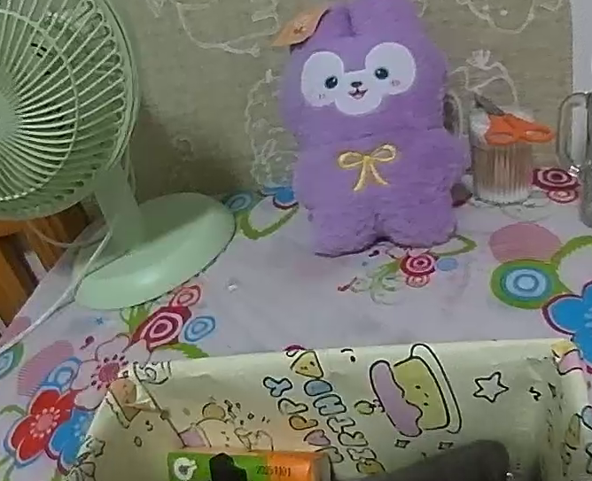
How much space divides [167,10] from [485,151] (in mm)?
330

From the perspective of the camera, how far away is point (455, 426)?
0.207m

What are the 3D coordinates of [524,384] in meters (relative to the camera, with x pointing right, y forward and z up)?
(0.088, 0.193, -0.055)

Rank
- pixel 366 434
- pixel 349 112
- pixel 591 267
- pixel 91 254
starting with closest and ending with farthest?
pixel 366 434
pixel 591 267
pixel 349 112
pixel 91 254

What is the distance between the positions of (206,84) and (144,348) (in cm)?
27.3

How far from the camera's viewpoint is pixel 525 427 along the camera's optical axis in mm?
202

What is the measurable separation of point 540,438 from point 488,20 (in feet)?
1.253

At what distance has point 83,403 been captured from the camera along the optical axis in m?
0.370

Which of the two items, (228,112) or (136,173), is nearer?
(228,112)

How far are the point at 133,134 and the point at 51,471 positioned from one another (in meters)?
0.374

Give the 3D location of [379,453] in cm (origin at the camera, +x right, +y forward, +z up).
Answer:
(3.5, 22.2, -9.2)

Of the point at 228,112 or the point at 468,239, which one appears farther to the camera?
the point at 228,112

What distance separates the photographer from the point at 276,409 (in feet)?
0.726

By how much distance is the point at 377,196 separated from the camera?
1.340 ft

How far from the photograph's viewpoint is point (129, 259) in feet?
1.594

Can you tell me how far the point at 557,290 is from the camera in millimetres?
344

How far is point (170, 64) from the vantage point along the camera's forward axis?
53.1cm

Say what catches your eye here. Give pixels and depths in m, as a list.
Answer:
- purple plush rabbit (373, 125): 0.403 m
- green desk fan (23, 107): 0.330 m
- cream cartoon-print box (342, 382): 0.209 m
- green pack (245, 479): 0.214 m
